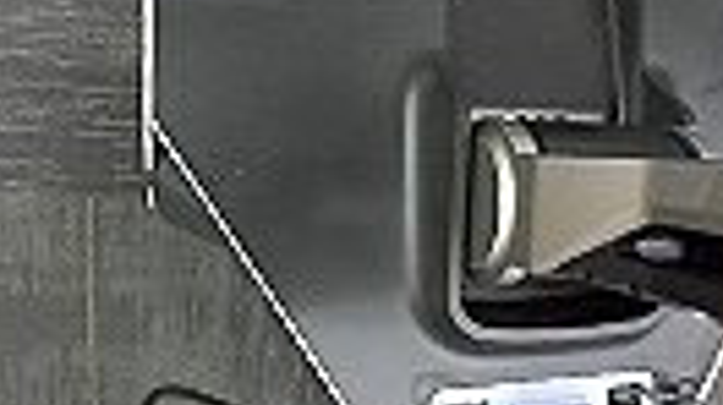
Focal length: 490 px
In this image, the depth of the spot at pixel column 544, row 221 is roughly 0.301 meters.
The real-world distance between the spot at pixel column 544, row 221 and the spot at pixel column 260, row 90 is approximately 0.226 meters.
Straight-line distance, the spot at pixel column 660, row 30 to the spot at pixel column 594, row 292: 0.253 meters.
